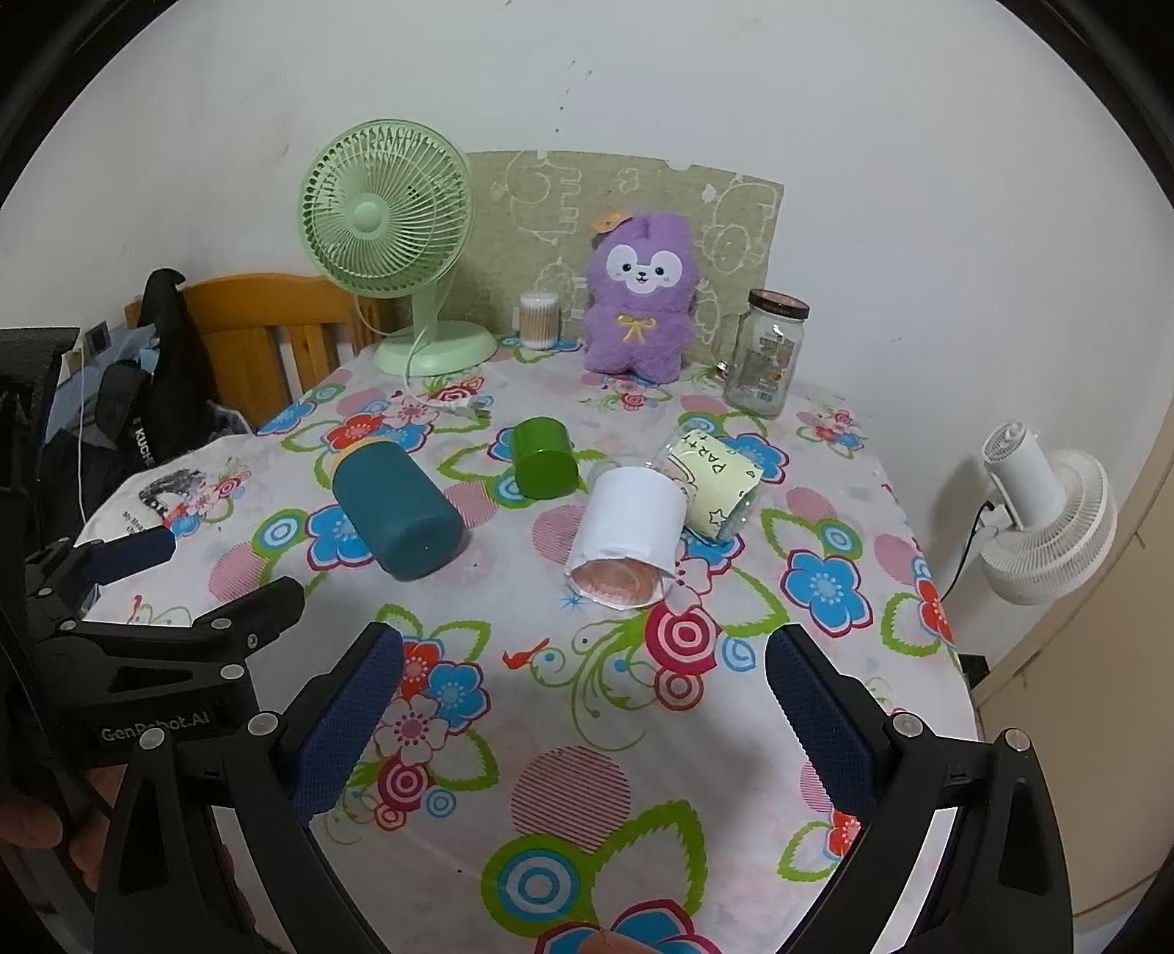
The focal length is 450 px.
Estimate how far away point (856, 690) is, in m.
0.076
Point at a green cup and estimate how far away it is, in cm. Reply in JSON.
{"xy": [544, 461], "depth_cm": 34.0}
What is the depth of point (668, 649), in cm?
26.4
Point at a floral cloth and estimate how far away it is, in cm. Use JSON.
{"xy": [569, 766], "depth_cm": 20.4}
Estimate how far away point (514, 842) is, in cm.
16.9
